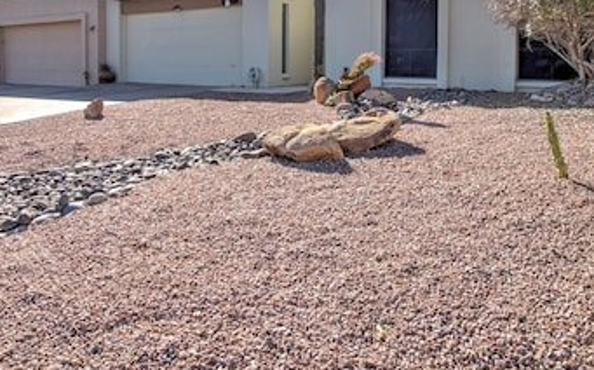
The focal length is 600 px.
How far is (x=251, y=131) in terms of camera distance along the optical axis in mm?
8414

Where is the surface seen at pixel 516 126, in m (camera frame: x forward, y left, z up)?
(8.12, -2.90, 0.79)

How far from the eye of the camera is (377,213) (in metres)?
4.72

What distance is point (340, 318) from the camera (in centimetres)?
329

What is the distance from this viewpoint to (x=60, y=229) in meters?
4.89

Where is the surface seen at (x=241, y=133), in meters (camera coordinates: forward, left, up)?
(8.60, 0.80, 0.74)

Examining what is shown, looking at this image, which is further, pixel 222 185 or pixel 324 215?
pixel 222 185

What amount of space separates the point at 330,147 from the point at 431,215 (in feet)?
6.17

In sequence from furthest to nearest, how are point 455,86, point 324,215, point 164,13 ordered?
point 164,13 > point 455,86 > point 324,215

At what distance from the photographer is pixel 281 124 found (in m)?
9.41

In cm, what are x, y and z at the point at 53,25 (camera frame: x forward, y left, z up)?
(2206, 924, 603)

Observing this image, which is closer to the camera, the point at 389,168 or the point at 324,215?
the point at 324,215

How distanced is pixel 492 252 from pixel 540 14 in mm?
8064

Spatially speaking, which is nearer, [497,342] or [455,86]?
[497,342]

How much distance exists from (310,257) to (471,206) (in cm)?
147

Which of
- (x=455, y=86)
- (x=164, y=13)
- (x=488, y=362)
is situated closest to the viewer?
(x=488, y=362)

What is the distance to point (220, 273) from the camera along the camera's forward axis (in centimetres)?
388

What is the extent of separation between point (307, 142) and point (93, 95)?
11.7 metres

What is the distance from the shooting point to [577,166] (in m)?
5.80

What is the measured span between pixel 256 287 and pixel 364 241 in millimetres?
916

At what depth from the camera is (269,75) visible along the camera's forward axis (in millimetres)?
16962

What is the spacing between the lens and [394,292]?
3516 mm

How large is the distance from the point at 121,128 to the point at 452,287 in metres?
7.11
